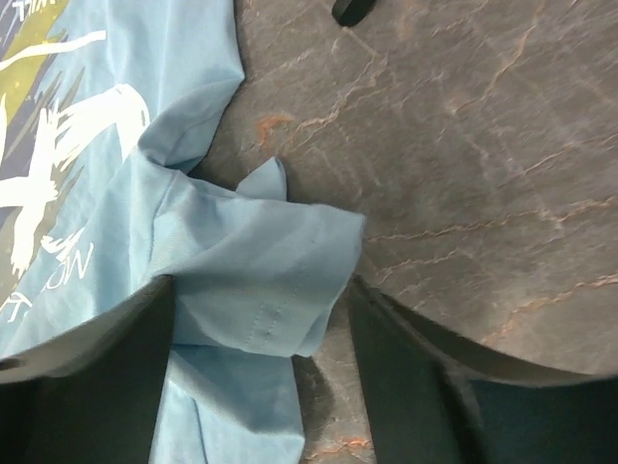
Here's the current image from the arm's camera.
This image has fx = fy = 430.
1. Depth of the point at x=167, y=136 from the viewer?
Roughly 19.9cm.
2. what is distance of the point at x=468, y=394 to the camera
Close to 6.4cm.
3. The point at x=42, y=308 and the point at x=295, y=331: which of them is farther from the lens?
The point at x=42, y=308 is the more distant one.
